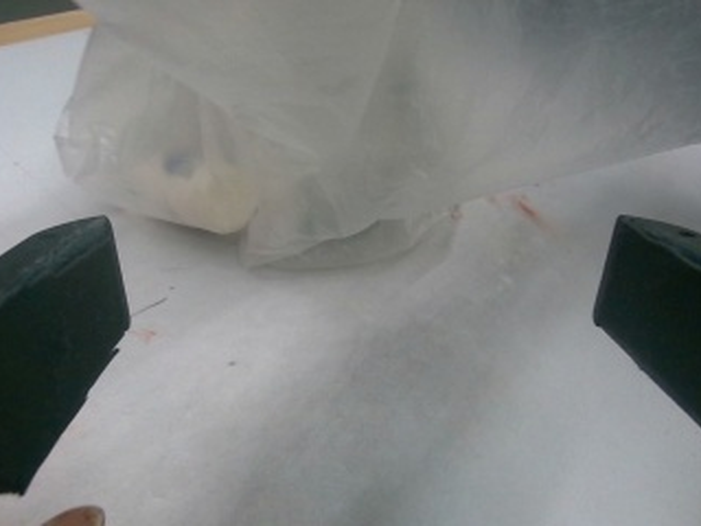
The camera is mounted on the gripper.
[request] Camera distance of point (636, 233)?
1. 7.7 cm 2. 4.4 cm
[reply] 1
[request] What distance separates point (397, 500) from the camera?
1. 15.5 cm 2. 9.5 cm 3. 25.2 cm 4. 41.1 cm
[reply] 1
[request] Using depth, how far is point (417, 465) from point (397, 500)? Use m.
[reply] 0.014 m.
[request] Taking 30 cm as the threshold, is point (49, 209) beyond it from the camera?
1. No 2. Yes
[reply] 1
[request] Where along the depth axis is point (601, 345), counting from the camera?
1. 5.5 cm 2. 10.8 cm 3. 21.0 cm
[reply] 3
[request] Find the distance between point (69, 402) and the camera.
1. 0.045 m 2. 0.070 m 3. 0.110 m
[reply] 2
